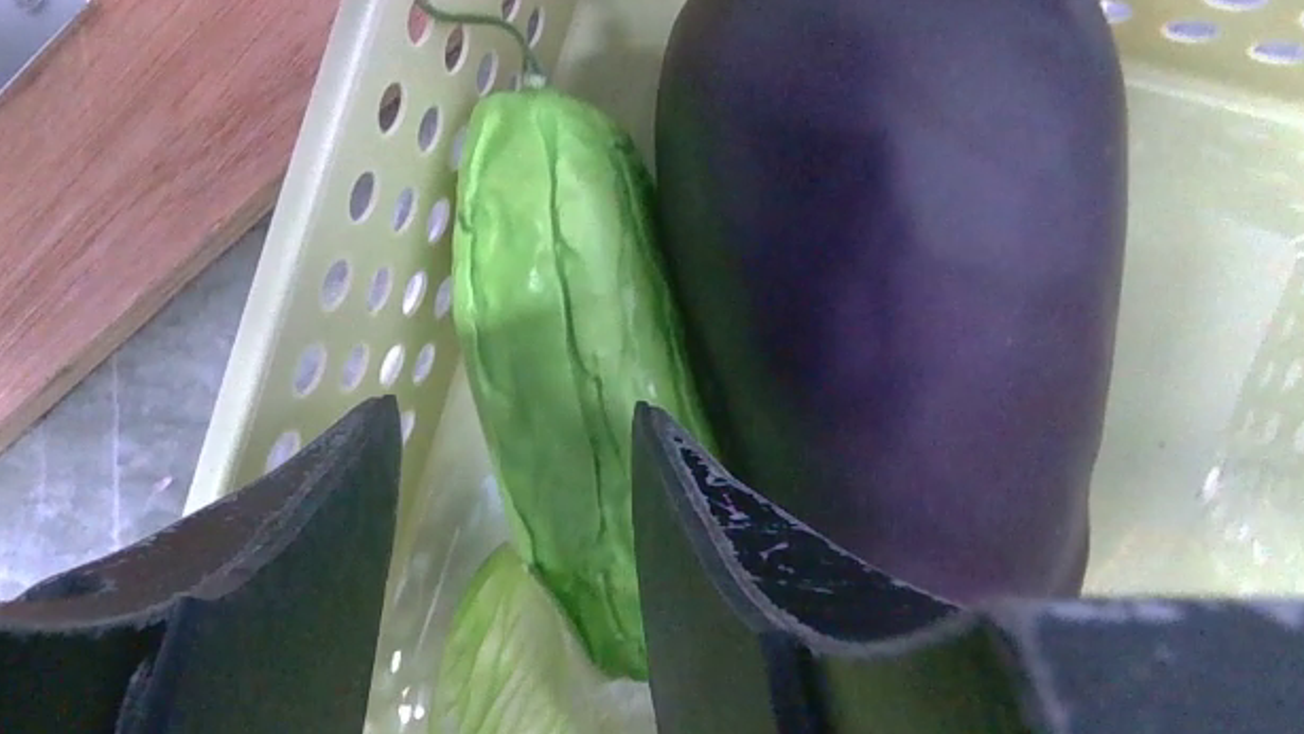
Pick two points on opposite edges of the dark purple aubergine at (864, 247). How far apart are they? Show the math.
True size ≈ 6.8 cm
Edge pixels: (666, 247), (1122, 247)
Size in pixels = 1122 − 666 = 456 px
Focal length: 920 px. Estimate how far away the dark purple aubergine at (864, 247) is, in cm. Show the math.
Depth = focal length × true size ÷ size in pixels = 920 × 6.8 ÷ 456 = 13.7 cm
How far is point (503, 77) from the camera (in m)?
0.183
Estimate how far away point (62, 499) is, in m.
0.241
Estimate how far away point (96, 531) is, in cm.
23.9
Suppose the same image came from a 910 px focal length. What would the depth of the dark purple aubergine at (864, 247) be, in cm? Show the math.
Depth = focal length × true size ÷ size in pixels = 910 × 6.8 ÷ 456 = 13.6 cm
